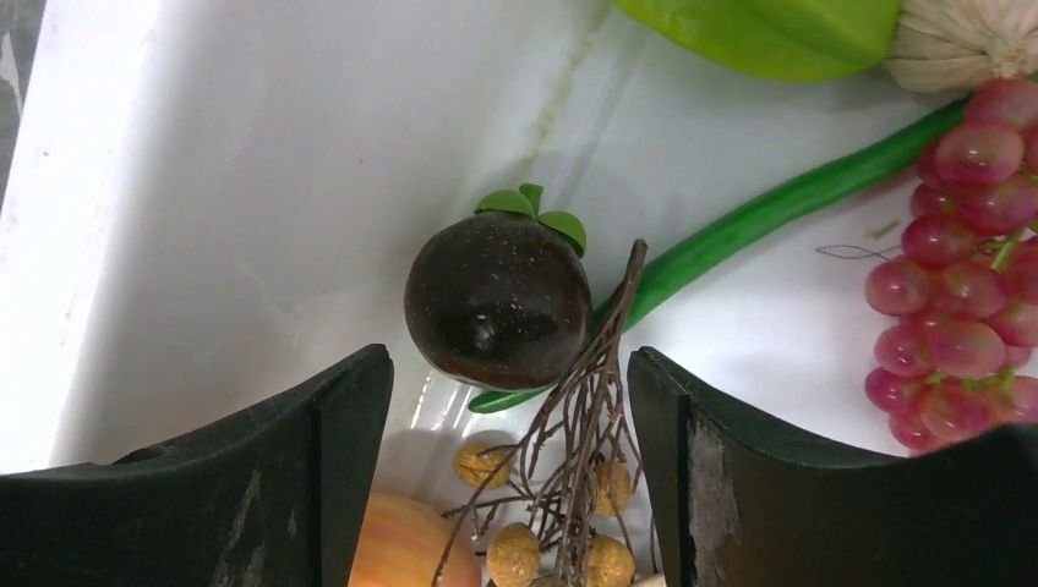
the dark round fruit width (real) (cm): 6.0
camera range to the dark round fruit (cm): 15.9
depth reading for the green pod (cm): 15.5
dist the dark round fruit near (498, 292) to the green pod near (776, 39) (cm): 11.1
